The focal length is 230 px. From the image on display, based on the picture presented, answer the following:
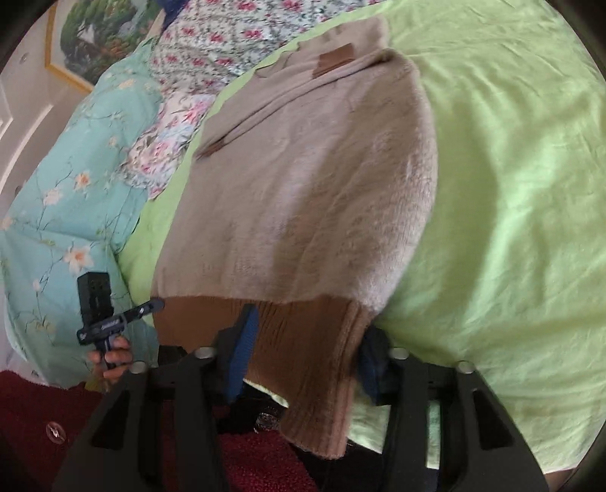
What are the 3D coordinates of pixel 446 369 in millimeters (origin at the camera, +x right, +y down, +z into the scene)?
(55, 44, 67)

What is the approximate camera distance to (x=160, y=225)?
53.1cm

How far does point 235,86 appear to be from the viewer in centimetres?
55.8

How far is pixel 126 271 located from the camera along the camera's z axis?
56.9cm

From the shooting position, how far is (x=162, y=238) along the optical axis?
0.470 metres

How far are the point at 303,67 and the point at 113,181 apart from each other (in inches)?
27.53

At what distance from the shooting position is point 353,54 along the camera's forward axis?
238mm

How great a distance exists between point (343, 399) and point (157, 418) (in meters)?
0.076

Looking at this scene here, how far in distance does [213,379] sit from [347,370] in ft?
0.184

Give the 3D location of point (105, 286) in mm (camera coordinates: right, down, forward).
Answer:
(-344, 60, 303)

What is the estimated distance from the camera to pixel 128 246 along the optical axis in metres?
0.620

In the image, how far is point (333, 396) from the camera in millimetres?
87

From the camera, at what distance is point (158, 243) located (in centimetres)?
48.3

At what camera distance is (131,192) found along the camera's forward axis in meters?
0.670

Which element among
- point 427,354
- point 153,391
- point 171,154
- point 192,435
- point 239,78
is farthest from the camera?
point 171,154

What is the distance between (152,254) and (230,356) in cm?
53.0

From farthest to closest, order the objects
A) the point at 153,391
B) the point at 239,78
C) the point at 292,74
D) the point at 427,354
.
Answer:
the point at 239,78 → the point at 292,74 → the point at 427,354 → the point at 153,391

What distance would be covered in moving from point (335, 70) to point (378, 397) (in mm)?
348

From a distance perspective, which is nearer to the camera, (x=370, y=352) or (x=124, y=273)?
(x=370, y=352)

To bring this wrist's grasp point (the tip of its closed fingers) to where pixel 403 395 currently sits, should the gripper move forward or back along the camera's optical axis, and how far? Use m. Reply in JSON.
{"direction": "back", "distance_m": 0.075}

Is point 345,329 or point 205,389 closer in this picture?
point 205,389

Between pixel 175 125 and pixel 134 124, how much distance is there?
0.197m

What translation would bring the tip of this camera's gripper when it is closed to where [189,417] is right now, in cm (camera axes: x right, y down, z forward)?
(-3.1, 0.8, -8.3)

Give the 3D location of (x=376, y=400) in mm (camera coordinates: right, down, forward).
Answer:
(26, 51, 65)

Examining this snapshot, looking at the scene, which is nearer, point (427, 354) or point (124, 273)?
point (427, 354)

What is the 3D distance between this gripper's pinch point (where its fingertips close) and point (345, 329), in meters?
0.038

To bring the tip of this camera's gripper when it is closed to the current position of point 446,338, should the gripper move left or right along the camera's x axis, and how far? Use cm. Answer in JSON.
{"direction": "right", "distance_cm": 6.5}
